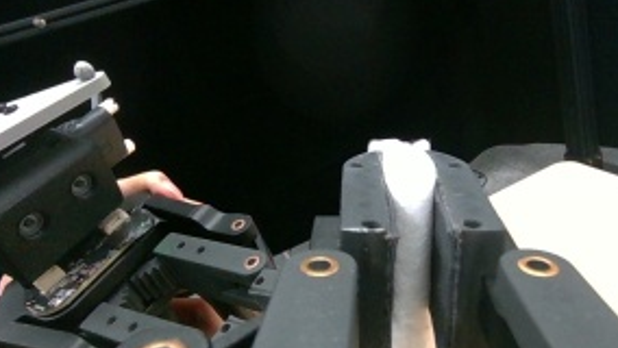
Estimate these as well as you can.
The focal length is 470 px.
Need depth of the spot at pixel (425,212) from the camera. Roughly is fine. The depth is 0.09 metres.
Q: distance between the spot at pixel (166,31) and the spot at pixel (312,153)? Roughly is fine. It comes to 0.52 metres.
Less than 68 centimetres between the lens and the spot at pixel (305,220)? no
